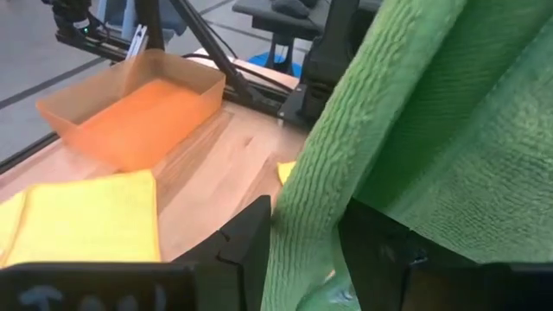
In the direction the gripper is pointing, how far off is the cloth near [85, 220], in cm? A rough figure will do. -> 21 centimetres
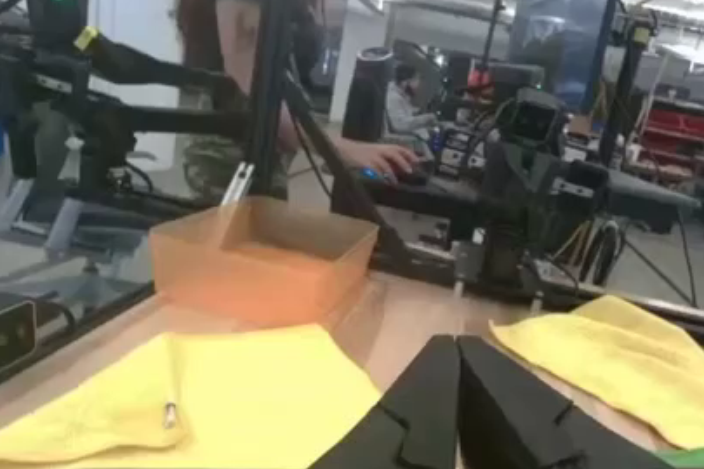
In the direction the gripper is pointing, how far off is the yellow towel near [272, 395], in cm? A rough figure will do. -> 28 centimetres
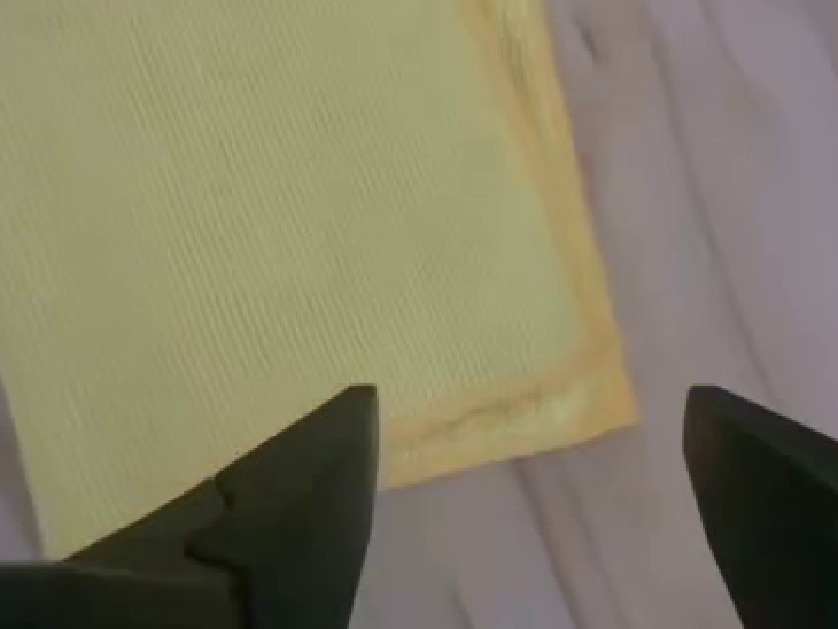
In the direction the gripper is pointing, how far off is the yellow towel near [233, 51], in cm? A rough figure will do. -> 11 centimetres
